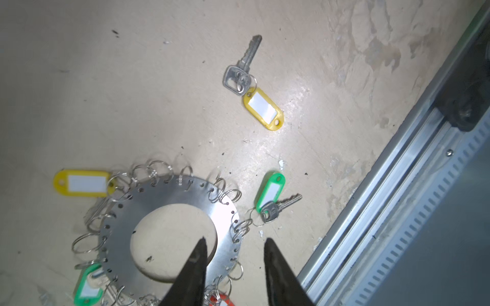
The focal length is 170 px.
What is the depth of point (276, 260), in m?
0.077
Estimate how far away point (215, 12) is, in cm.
14.6
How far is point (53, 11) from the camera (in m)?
0.125
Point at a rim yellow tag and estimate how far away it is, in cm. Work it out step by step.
Location: (79, 182)
Edges: (83, 196), (84, 169)
Size in the image = sqrt((84 - 83)^2 + (196 - 169)^2) = 27 px
Real size ≈ 2.3 cm
Depth = focal length * real size / size in the image = 170 * 2.3 / 27 = 14.5 cm
